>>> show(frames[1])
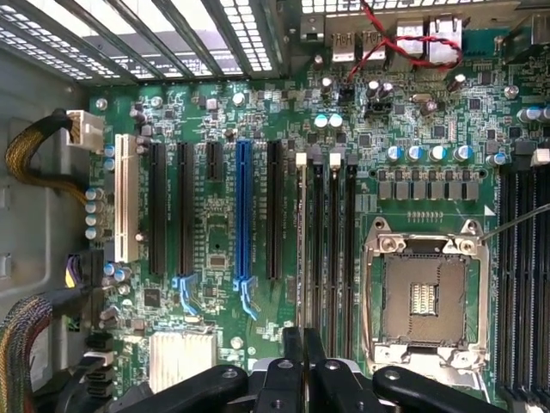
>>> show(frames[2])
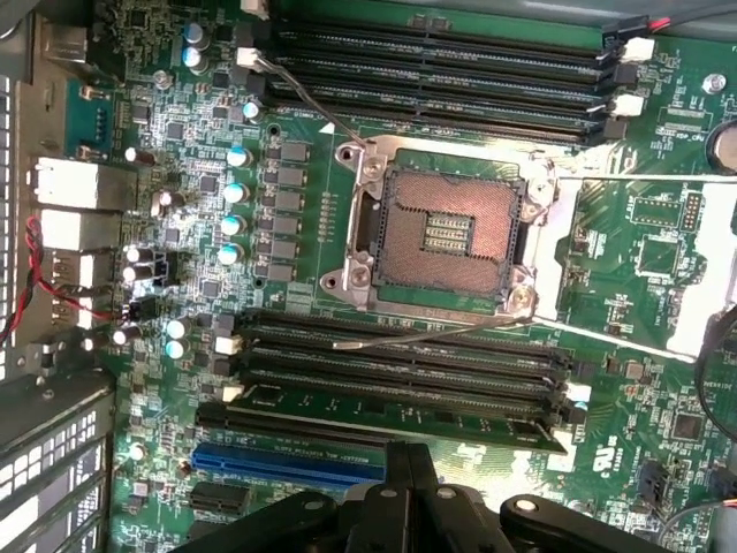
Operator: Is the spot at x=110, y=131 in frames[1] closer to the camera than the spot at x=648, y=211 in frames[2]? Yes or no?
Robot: No.
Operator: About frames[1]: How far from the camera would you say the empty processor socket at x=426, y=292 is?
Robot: 21.4 centimeters.
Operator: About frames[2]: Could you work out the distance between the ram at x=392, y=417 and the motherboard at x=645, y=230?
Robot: 13.6 centimeters.
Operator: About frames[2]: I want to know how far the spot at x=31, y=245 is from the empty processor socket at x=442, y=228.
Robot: 16.6 centimeters.
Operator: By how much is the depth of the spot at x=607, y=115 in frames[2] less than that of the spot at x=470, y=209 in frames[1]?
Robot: 3.0 centimeters.
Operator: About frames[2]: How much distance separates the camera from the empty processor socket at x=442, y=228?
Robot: 19.7 centimeters.
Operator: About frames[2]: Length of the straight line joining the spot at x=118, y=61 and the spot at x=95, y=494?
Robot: 19.6 centimeters.
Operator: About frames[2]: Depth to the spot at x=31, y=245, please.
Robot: 17.5 centimeters.
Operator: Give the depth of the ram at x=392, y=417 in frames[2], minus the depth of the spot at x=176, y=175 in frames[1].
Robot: -4.6 centimeters.
